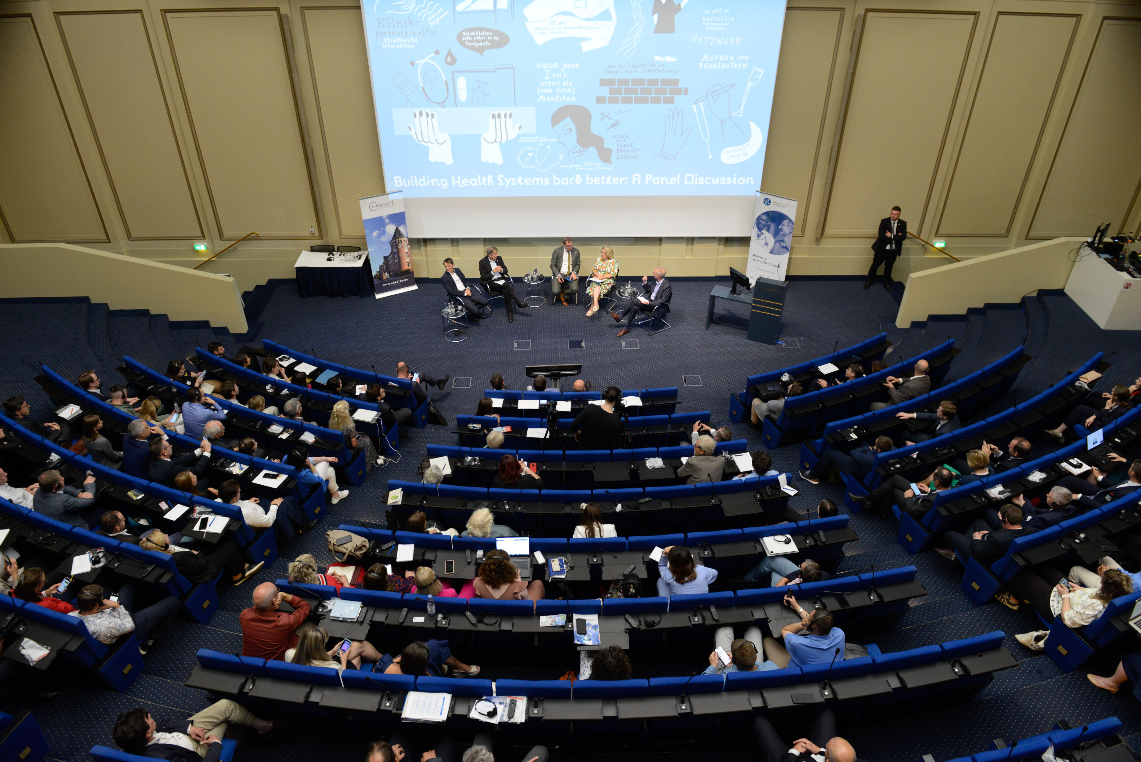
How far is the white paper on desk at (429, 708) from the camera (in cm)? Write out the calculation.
Edges: (403, 705), (449, 708)
Physical span ~ 30.4 cm
Apparent span = sqrt((449 - 403)**2 + (708 - 705)**2) = 46 px
Focal length ~ 670 px
Depth = focal length * physical span / apparent span = 670 * 30.4 / 46 = 442.8 cm
